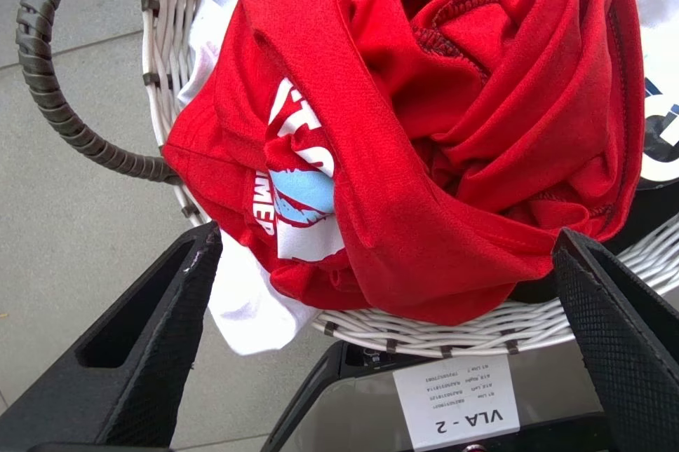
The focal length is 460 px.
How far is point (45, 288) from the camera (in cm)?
68.0
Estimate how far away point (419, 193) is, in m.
0.17
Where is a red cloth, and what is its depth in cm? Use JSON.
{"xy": [445, 161], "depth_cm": 19.8}
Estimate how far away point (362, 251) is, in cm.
18.4
